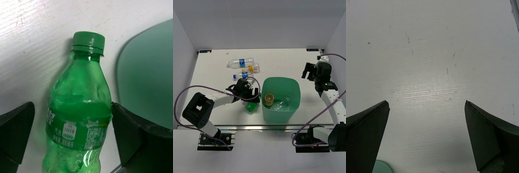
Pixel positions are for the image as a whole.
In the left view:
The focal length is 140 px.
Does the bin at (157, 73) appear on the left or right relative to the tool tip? right
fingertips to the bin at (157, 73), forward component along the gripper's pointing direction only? 1.1cm
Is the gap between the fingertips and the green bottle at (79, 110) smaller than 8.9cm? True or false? true
